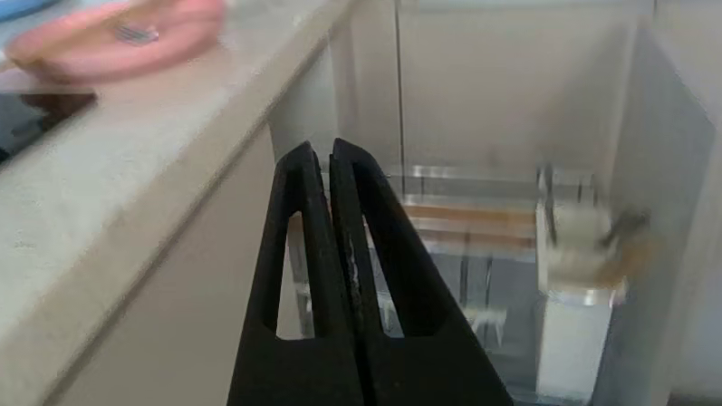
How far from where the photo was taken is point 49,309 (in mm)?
224

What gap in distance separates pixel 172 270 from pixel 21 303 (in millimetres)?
166

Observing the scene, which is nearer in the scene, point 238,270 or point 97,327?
point 97,327

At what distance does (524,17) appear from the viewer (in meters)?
0.807

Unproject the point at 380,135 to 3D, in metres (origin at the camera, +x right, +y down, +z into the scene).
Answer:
(0.023, -0.105, 0.936)

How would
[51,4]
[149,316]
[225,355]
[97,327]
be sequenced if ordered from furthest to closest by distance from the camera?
[51,4]
[225,355]
[149,316]
[97,327]

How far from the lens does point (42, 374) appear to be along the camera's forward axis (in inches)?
8.71

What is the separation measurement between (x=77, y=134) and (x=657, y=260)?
52.4 centimetres

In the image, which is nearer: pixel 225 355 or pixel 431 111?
pixel 225 355

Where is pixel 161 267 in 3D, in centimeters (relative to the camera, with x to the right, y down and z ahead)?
(-12.9, 4.1, 36.6)

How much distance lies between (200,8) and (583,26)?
0.501 metres

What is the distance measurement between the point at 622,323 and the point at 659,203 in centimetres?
16.3

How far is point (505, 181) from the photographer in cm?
94.3

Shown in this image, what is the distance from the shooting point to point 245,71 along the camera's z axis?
44.4 centimetres

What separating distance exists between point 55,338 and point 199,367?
8.39 inches

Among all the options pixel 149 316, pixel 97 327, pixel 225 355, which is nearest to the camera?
pixel 97 327

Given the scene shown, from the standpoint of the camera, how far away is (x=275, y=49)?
48.9 cm

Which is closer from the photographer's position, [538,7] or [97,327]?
[97,327]

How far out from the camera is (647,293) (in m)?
0.631

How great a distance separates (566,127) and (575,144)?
0.031 m

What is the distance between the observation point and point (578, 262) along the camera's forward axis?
67.5 cm

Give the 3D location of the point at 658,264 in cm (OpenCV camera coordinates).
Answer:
(27.3, 5.7, 60.2)

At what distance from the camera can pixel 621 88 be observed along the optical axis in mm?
834
